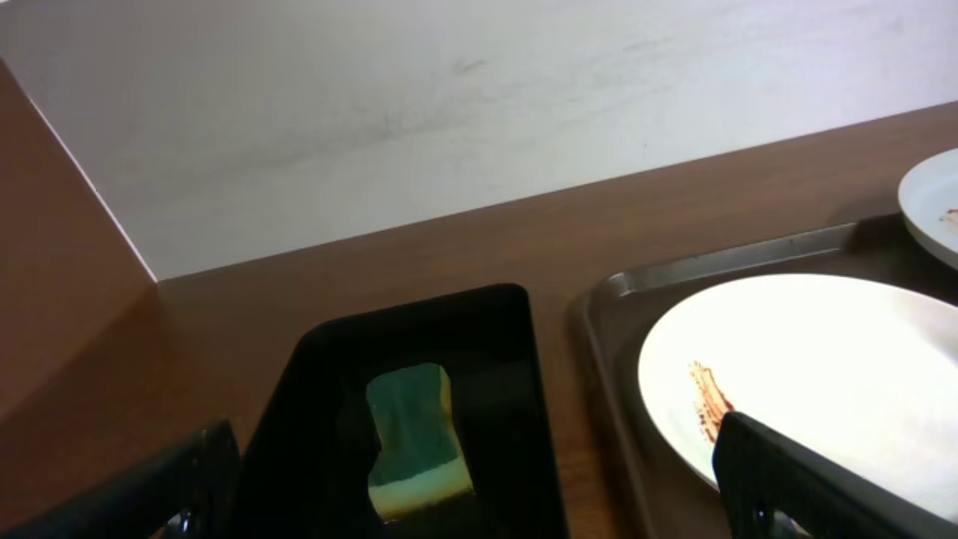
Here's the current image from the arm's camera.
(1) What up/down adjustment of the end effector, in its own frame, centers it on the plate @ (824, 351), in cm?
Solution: Down by 10.4 centimeters.
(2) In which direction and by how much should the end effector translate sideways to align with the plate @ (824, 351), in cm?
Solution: Right by 21.4 centimeters.
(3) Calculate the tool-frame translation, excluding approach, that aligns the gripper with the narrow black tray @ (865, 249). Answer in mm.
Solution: Right by 297 millimeters and down by 76 millimeters.
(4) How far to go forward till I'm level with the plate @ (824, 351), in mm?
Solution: 177 millimeters.
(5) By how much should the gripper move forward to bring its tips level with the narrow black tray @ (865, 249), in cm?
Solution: 27.1 centimeters.
